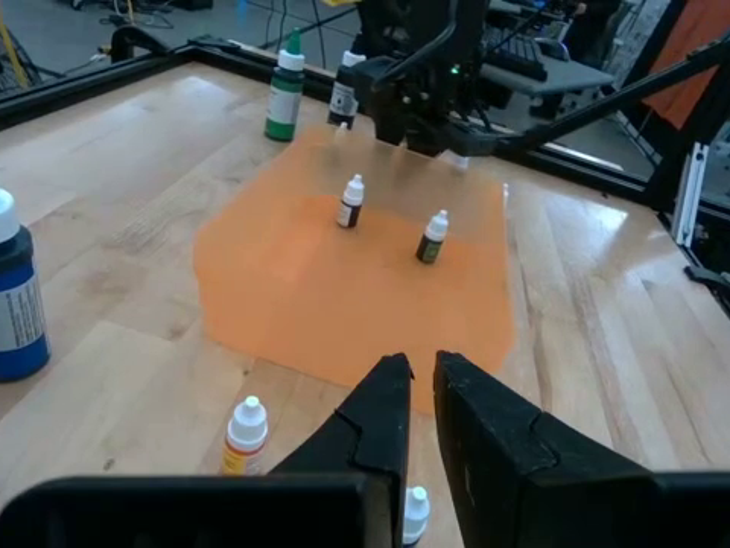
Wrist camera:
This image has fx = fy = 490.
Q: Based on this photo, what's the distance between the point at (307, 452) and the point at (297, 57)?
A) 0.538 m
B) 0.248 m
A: A)
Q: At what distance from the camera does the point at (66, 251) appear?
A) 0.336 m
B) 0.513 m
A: A)
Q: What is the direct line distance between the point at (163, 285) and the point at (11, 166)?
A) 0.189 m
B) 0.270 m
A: A)
